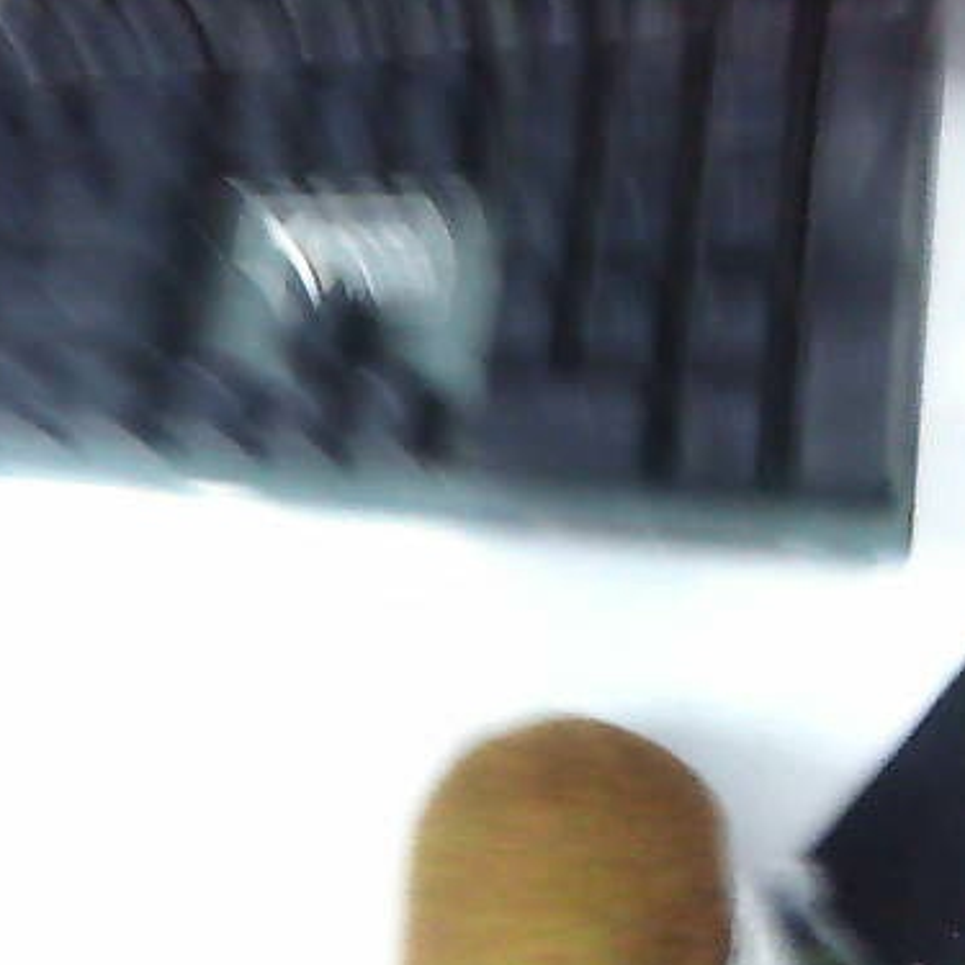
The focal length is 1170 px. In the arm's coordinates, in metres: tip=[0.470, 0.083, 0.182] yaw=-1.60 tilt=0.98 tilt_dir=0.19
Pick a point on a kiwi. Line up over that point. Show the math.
Kiwi: pixel (564, 889)
Going straight down, the gripper lands at: (526, 919)
Gap right in the picture ≈ 0.006 m
Gap up in the picture ≈ 0.004 m
Picture right, in the arm's axes = (cos(yaw), sin(yaw)) = (cos(-1.60), sin(-1.60)) = (-0.029, -1.000)
Picture up, in the arm's axes = (-sin(yaw), cos(yaw)) = (1.000, -0.029)
Move = gap right × picture right + gap up × picture up = 0.006 × (-0.029, -1.000) + 0.004 × (1.000, -0.029) = (0.004, -0.006) m
Target = tip + move = (0.470, 0.083) + (0.004, -0.006) = (0.474, 0.077) m
Length of the move = √(0.004² + (-0.006)²) = 0.007 m
Lined up before moving (within 0.02 m)? 0.007 < 0.02, so yes
